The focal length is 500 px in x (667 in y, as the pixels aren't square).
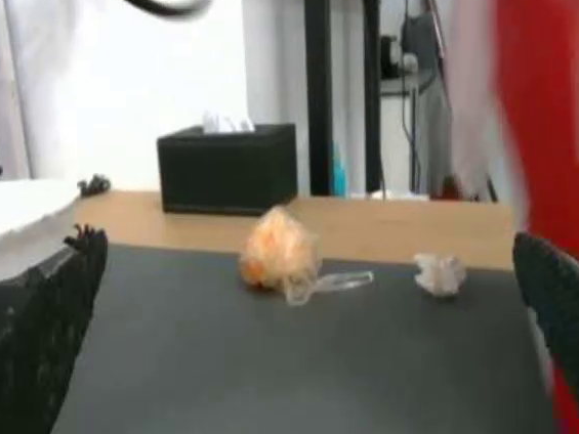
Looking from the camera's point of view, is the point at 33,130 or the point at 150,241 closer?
the point at 150,241

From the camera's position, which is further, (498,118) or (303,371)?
(303,371)

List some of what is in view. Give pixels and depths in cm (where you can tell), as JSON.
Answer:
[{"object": "white scrap", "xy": [439, 274], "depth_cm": 48.1}, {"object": "clear spoon", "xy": [331, 284]}]

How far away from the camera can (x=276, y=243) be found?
514 mm

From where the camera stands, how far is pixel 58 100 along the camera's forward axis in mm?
1030

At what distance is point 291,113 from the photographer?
1071 mm

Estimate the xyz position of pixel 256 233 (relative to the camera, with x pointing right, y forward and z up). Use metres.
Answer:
(-0.035, 0.530, -0.013)

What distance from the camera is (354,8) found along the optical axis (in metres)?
1.32

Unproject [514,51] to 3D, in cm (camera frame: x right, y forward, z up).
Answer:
(11.3, 25.3, 6.2)

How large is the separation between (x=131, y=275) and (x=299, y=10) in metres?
0.65

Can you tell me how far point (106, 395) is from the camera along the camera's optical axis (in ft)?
1.24

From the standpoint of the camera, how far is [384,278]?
0.53 m

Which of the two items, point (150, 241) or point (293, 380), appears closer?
point (293, 380)

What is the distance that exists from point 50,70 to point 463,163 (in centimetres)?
96.2

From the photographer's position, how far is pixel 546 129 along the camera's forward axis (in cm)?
23.5

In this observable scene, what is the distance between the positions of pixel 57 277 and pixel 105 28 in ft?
3.14

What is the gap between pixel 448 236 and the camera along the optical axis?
0.63m

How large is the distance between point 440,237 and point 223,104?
44.1 centimetres
